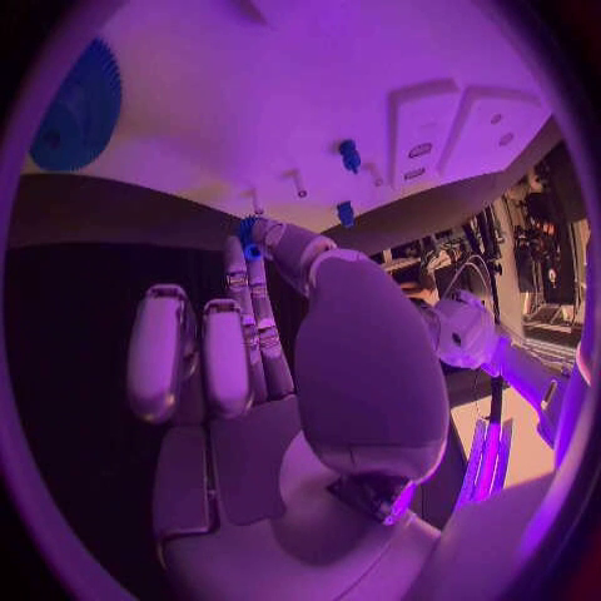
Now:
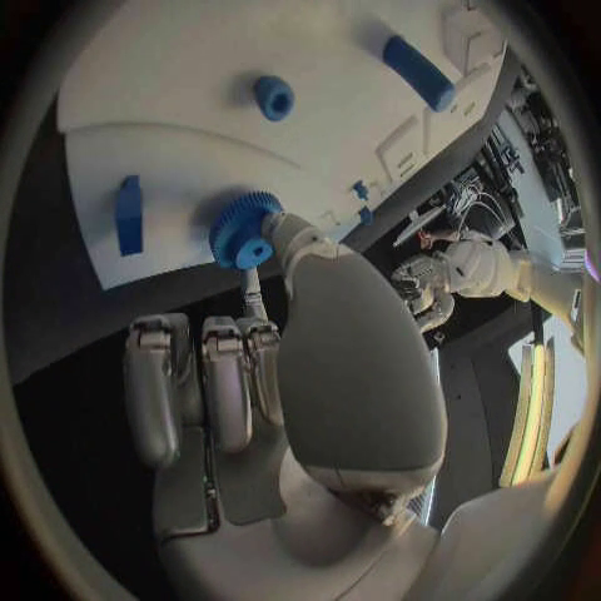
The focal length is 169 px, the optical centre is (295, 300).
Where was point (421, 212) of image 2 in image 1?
[394, 256]
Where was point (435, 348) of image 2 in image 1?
hidden
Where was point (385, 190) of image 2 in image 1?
[378, 192]
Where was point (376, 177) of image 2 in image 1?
[375, 156]
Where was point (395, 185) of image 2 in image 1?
[391, 194]
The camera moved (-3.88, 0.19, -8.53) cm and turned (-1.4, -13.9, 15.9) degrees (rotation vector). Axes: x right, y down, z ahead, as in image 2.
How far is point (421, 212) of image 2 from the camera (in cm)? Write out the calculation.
Same point in image 1: (394, 256)
Lens distortion: too large to triangulate
Estimated depth ≈ 121.2 cm
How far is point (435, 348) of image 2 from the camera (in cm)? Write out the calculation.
Same point in image 1: hidden, so can't triangulate
Estimated depth ≈ 215.7 cm
